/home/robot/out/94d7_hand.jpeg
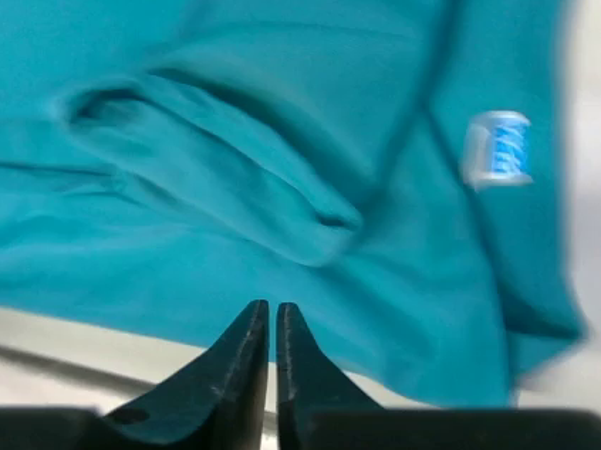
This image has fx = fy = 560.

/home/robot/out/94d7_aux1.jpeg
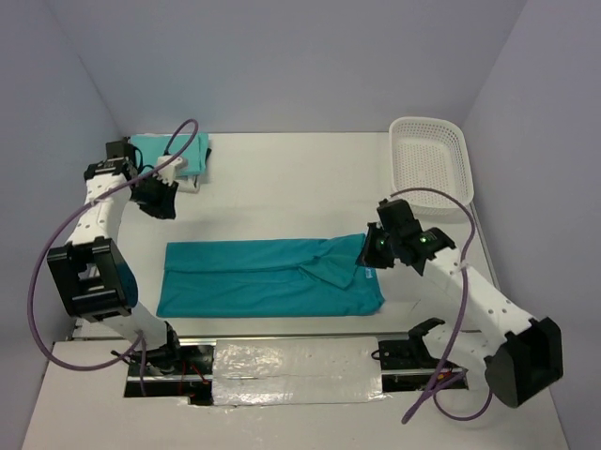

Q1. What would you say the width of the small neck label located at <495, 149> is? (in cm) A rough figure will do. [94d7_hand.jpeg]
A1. 2 cm

